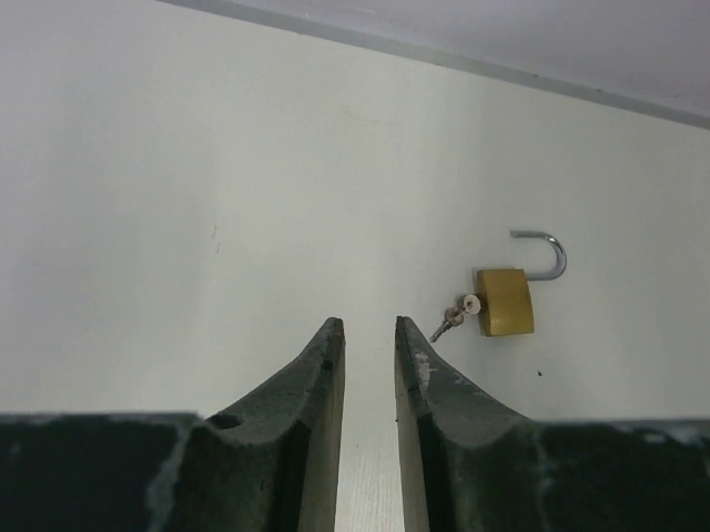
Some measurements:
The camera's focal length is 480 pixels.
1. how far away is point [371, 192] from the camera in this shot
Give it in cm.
~49.3 centimeters
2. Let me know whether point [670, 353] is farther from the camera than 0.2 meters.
yes
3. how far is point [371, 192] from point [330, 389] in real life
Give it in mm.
~406 millimeters
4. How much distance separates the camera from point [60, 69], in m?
~0.461 meters
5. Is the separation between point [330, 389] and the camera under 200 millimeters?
yes
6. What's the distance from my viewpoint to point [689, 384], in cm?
~50.7 centimeters
